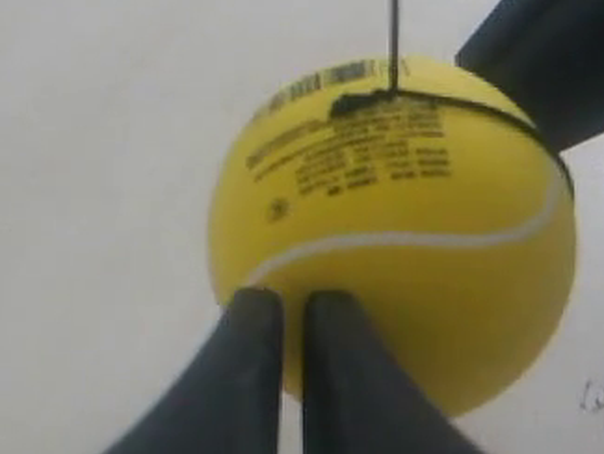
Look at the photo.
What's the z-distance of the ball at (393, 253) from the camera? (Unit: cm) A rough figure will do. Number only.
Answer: 12
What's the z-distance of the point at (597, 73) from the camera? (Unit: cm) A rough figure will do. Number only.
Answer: 15
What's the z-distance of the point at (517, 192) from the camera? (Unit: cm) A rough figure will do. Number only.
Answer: 12
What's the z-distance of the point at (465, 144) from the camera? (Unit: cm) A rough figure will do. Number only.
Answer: 12
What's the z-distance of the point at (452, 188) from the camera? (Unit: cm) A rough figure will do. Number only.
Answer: 12
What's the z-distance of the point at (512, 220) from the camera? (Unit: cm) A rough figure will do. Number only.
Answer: 12
